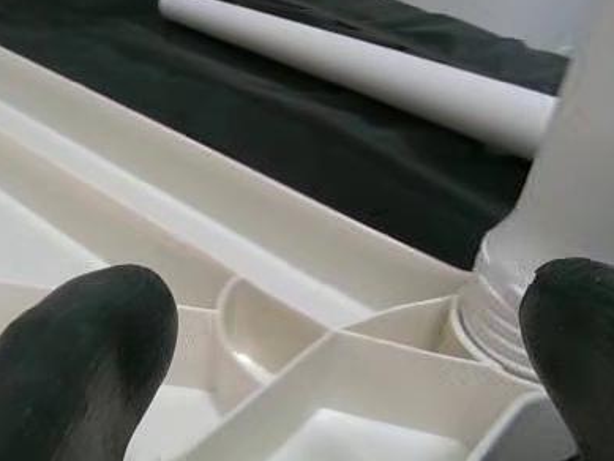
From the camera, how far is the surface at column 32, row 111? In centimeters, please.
It's 31.9cm away.
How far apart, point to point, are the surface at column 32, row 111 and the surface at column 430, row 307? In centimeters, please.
approx 22.7cm
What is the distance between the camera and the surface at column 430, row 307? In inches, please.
I'd say 7.9in.
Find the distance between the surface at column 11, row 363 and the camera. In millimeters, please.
I'd say 64mm.
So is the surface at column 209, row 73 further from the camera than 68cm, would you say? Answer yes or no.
No.
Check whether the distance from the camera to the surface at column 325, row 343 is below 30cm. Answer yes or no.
Yes.
